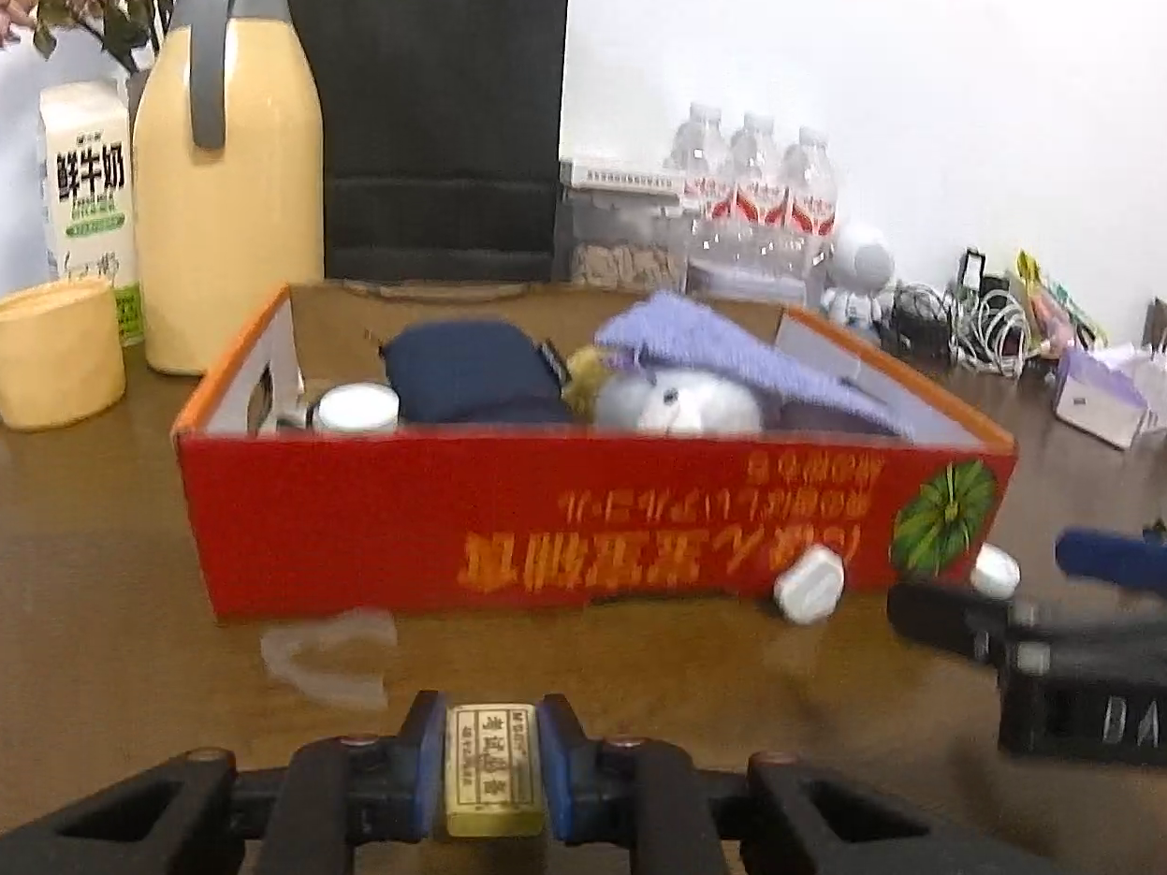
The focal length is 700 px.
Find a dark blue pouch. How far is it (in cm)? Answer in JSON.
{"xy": [470, 371], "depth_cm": 28.4}
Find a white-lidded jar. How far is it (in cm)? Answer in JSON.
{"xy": [357, 408], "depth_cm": 25.4}
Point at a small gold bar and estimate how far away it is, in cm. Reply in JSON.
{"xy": [493, 768], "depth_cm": 12.7}
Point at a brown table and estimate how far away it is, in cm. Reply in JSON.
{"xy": [30, 623], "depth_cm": 21.9}
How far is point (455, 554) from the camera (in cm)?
22.3
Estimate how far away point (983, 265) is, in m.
0.67
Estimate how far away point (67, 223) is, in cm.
43.7
